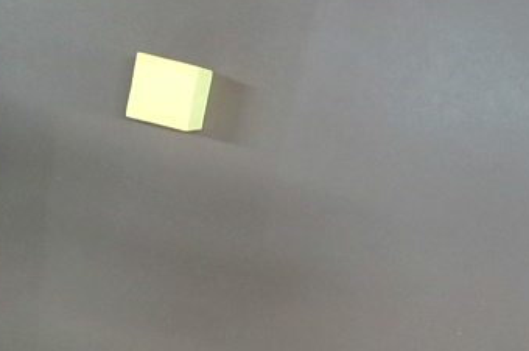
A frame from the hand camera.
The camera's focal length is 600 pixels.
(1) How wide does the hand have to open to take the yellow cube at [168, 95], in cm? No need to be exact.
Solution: 7 centimetres
